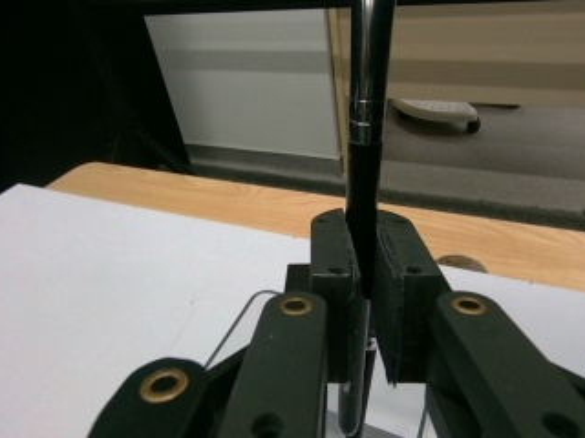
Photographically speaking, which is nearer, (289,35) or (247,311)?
(247,311)

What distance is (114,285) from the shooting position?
0.360m

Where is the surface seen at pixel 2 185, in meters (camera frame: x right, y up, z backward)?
(-0.872, 0.102, -1.263)

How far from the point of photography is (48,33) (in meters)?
1.291

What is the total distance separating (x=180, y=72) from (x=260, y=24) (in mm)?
406

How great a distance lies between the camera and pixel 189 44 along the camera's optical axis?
1470 mm

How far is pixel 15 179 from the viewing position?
4.235ft

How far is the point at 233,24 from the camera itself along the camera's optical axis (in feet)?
4.460

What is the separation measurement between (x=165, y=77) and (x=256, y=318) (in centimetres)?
150.5

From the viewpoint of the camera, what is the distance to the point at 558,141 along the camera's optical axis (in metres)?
1.524

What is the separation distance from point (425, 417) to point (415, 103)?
1.729 m

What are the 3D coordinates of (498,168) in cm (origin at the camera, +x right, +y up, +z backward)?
(77.6, 19.0, -143.9)

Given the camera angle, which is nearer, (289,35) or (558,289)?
(558,289)

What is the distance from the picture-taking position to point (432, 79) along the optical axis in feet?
4.079

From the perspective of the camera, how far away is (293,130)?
1.529 m

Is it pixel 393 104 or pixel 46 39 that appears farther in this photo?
pixel 393 104

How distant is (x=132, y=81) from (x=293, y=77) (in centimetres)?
57.5
